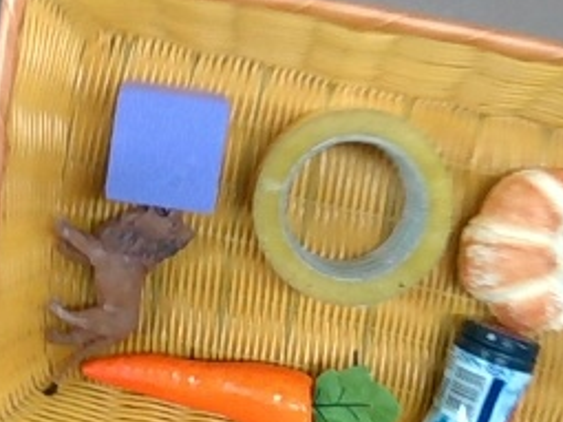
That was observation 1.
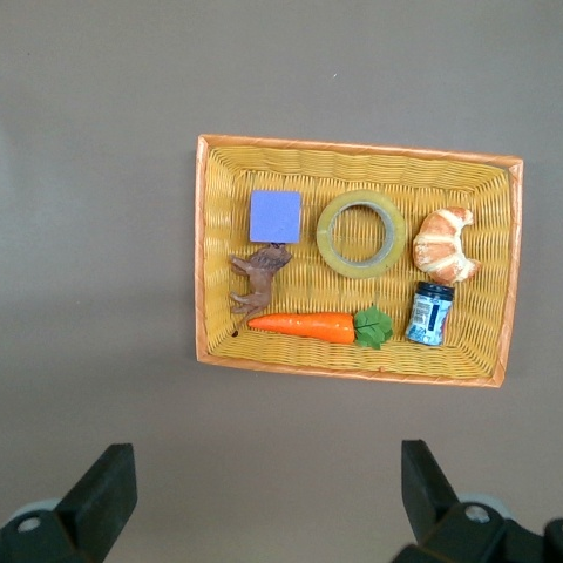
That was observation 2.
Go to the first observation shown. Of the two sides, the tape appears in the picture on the right.
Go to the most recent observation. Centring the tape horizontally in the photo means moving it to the left.
